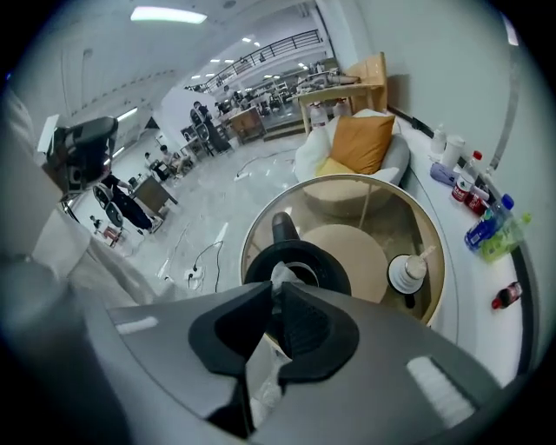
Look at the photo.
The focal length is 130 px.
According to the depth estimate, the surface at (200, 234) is 1.34 meters from the camera.
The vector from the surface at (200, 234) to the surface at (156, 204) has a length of 1.53 meters.
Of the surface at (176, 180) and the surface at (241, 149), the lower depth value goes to the surface at (241, 149).
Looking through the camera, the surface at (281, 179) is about 1.45 meters away.
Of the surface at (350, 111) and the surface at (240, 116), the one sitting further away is the surface at (240, 116).
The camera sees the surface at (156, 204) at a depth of 1.89 meters.
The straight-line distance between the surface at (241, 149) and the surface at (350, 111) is 2.52 meters.
